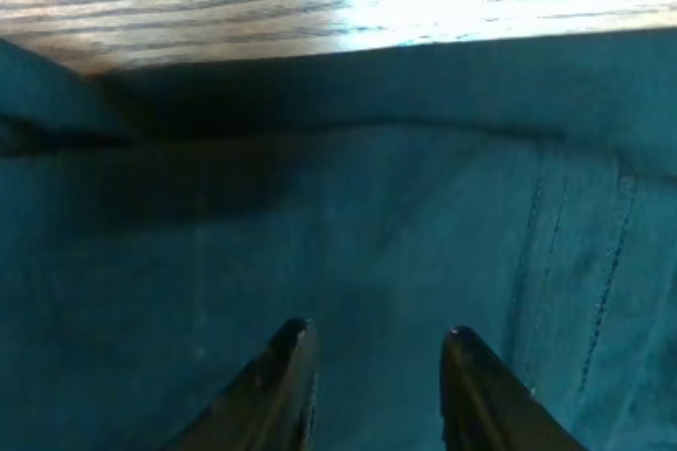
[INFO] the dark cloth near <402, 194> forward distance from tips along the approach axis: 7 cm
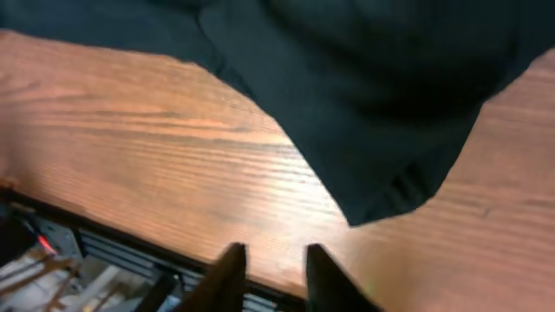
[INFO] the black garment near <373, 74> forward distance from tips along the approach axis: 13 cm
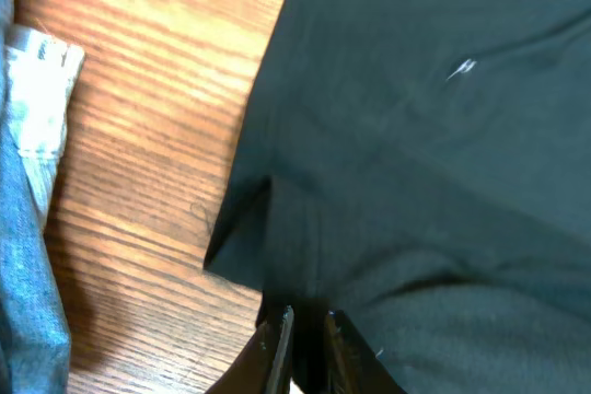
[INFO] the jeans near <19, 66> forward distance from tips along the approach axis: 10 cm
